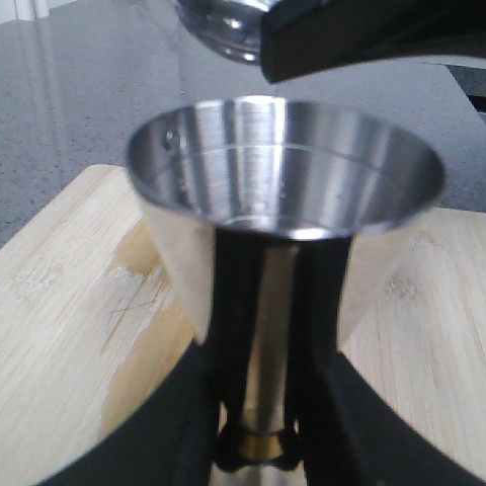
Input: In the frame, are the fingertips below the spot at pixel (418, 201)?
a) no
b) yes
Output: b)
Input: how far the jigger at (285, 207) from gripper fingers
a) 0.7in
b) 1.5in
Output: b)
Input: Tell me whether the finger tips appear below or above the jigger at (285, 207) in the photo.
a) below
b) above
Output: a)
